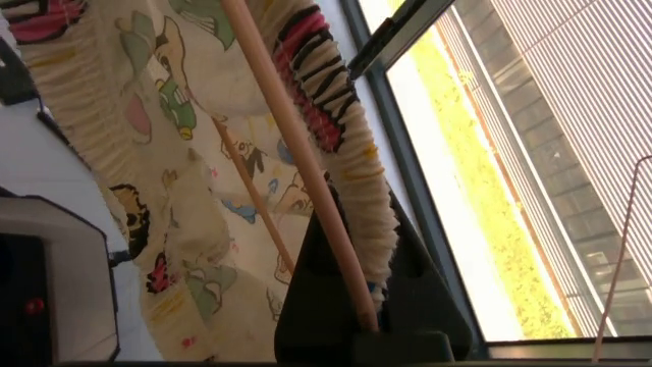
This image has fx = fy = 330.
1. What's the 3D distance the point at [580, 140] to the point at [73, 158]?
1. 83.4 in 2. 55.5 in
2
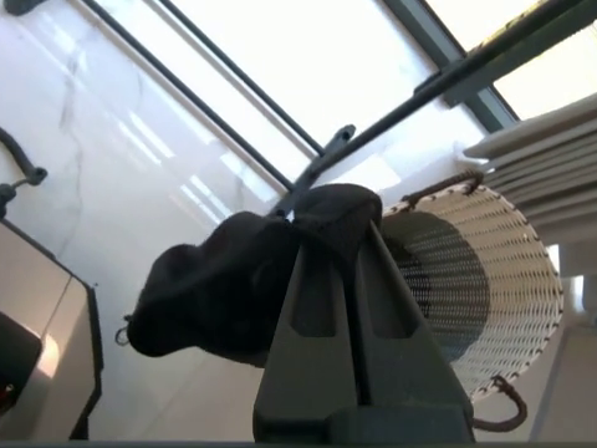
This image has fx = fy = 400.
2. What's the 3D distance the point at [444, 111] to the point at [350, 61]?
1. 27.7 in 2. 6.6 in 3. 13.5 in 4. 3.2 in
3
